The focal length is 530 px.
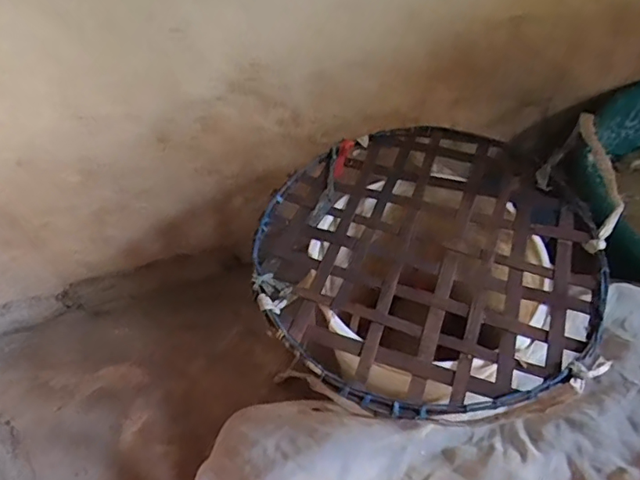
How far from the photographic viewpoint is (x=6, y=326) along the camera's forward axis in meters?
0.771

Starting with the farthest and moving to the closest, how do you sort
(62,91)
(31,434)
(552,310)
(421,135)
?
(31,434) → (421,135) → (62,91) → (552,310)

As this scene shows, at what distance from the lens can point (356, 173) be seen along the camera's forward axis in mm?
591

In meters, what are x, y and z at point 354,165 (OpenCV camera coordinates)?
(0.038, -0.084, 0.596)

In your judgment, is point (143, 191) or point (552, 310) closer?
point (552, 310)

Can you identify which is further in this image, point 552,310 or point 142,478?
point 142,478

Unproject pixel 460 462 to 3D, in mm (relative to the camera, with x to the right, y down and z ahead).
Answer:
(132, 210, 496)

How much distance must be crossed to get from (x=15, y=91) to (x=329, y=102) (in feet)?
1.143

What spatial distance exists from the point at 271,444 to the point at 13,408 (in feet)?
1.385

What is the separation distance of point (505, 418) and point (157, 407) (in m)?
0.462

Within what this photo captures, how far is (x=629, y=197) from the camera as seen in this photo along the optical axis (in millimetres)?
790

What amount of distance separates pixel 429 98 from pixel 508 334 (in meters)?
0.340

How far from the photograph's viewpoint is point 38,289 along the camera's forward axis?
75.0 cm

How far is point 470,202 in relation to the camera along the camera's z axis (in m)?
0.559

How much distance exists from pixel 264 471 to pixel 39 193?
424mm

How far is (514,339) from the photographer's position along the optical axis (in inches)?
18.38

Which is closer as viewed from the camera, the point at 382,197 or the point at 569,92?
the point at 382,197

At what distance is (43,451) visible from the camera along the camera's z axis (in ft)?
2.236

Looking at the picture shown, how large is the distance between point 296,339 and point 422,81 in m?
0.369

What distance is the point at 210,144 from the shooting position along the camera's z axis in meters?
0.655

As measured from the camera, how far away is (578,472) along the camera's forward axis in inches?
18.09

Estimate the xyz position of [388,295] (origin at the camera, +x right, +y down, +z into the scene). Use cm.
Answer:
(6.5, 5.2, 50.1)

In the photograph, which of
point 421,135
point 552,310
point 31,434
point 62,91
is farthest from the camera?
point 31,434
